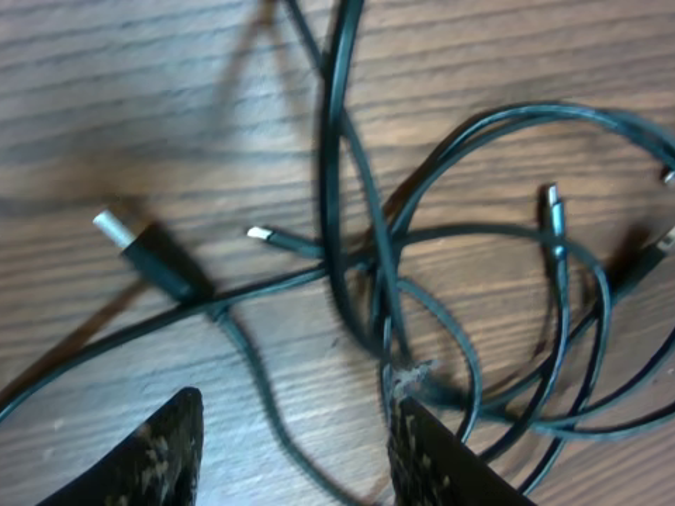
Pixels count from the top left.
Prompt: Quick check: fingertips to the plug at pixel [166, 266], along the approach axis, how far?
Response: About 2.2 in.

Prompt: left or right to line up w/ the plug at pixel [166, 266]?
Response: I'm going with left.

